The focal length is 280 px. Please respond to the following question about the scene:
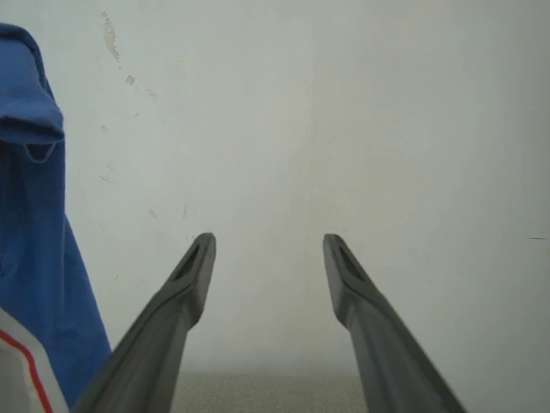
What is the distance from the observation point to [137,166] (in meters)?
0.528

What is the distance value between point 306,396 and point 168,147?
474 millimetres

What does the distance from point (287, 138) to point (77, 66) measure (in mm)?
411

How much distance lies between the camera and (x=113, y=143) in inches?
20.62

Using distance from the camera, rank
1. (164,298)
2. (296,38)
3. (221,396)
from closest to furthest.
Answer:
(164,298) → (221,396) → (296,38)

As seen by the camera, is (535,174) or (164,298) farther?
(535,174)

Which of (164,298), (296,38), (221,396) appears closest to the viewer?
(164,298)

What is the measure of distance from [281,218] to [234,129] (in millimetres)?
185

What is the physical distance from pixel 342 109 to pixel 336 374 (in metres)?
0.517

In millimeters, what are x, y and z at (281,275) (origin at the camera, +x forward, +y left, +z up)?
(547, -10, -132)

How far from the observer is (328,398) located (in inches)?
16.48

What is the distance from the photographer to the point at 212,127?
0.515 meters

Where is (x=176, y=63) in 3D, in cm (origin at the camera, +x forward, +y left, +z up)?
(50.1, 17.7, 25.6)

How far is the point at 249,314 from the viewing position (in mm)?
561

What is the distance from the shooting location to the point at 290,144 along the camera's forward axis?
51.4 cm

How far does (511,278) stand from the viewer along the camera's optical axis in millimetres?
531

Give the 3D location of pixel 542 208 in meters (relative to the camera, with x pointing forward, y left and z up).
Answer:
(0.514, -0.493, -0.004)

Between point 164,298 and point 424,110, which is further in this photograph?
point 424,110

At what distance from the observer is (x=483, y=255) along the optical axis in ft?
1.732

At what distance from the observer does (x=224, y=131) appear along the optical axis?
0.515m

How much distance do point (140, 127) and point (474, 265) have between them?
26.51 inches

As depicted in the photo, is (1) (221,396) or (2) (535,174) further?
(2) (535,174)

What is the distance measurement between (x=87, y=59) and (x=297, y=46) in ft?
1.252
